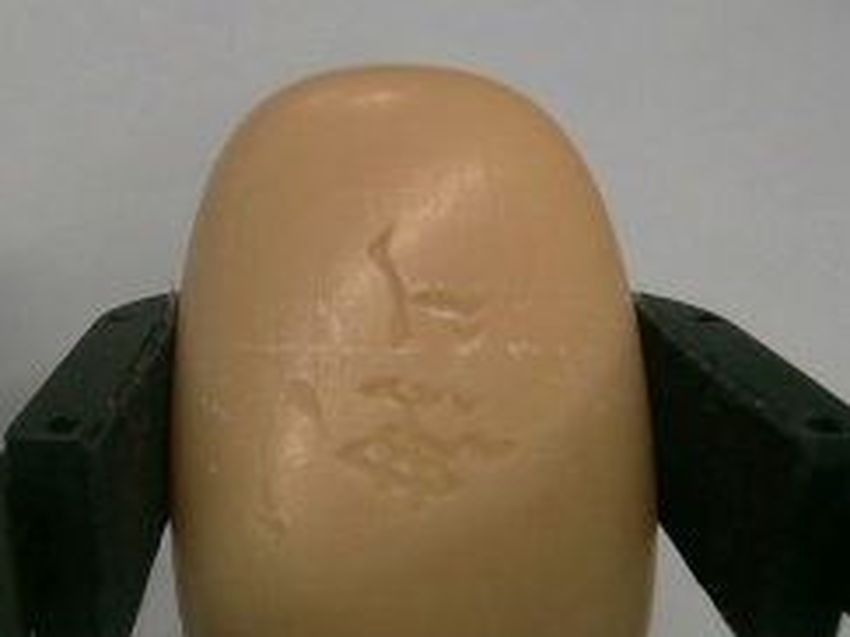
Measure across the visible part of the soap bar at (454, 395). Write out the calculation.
Actual span ≈ 5.3 cm
Edge pixels: (176, 395), (645, 395)
Span in pixels = 645 - 176 = 469 px
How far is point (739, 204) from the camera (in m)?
0.232
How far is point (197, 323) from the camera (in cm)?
8.6
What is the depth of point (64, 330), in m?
0.196
